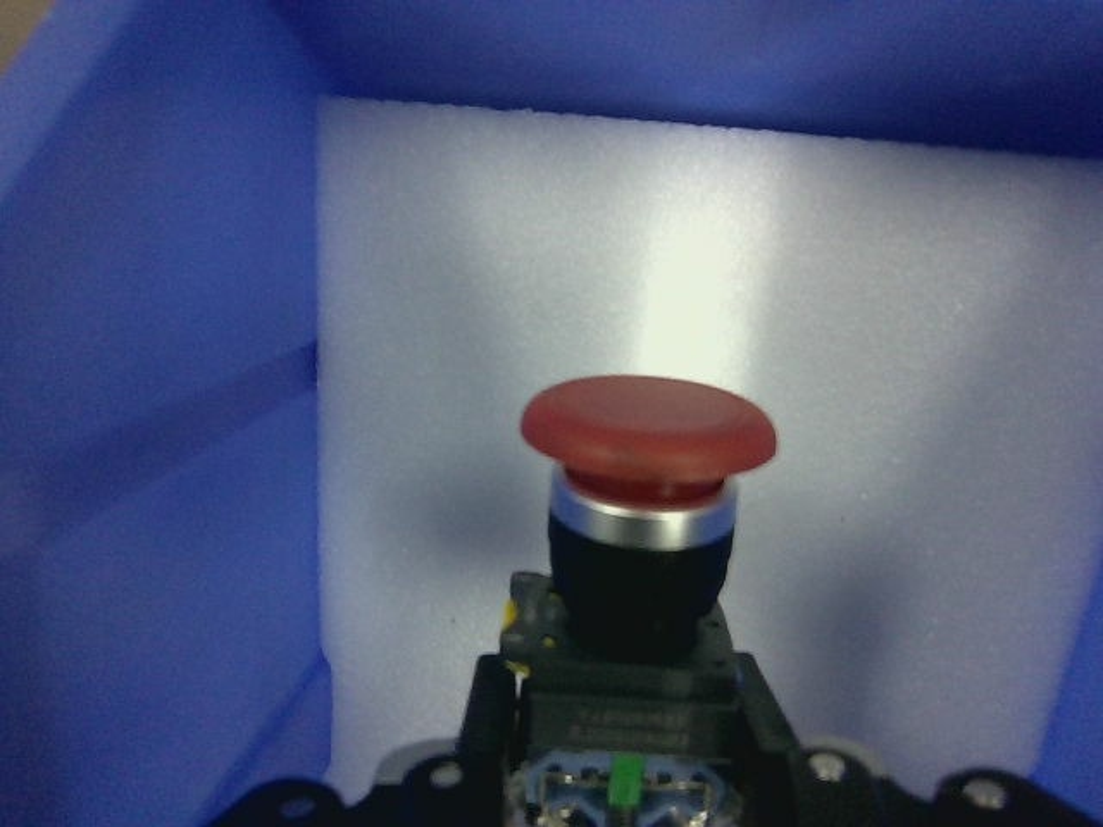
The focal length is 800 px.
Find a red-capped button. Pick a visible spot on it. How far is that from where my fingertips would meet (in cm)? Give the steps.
Where the fingertips would meet: pixel (613, 702), depth ≈ 16.0 cm
Red-capped button: pixel (641, 440), depth ≈ 12.0 cm
Forward = object depth − fingertip depth = 12.0 − 16.0 = -4.0 cm
Right of the fingertips ≈ 0.1 cm
Down from the fingertips ≈ -5.4 cm
Distance = √(forward² + right² + down²) = √((-4.0)² + 0.1² + (-5.4)²) = 6.7 cm
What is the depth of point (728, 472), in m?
0.12
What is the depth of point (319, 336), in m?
0.18
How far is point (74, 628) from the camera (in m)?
0.12
